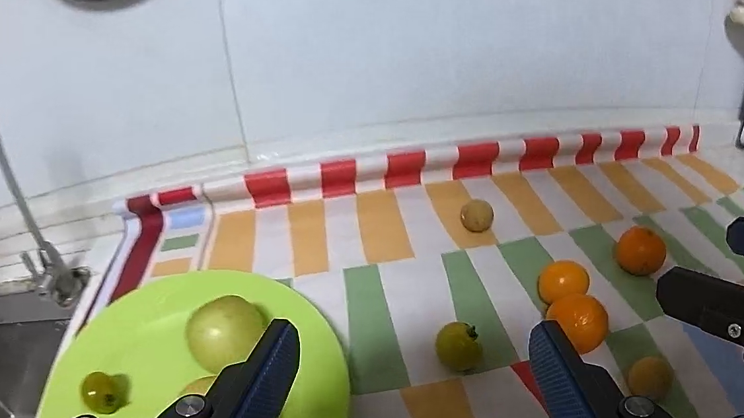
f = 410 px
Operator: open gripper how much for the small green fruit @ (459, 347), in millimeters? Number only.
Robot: 26
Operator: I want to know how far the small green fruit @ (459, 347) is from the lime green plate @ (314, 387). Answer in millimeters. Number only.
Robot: 86
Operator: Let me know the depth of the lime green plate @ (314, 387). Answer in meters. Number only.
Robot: 0.209
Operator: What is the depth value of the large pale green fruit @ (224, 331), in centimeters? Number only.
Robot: 20.6
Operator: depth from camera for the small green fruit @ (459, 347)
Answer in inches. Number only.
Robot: 8.8
